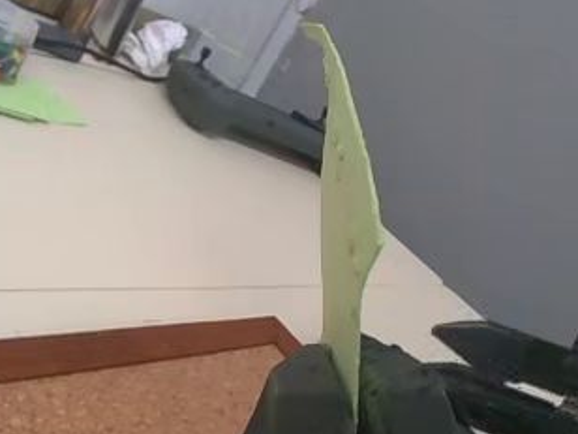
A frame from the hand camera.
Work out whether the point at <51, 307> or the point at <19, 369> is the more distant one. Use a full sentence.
Measured from the camera, the farther of the point at <51, 307> and the point at <19, 369> is the point at <51, 307>.
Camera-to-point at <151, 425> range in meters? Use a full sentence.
Seen from the camera, the point at <151, 425> lies at a depth of 0.251 m.
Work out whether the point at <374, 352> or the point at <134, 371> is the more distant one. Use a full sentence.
Of the point at <374, 352> and the point at <134, 371>, the more distant from the viewpoint is the point at <134, 371>.
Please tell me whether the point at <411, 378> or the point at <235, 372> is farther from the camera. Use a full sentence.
Depth comparison of the point at <411, 378> and the point at <235, 372>: the farther is the point at <235, 372>.
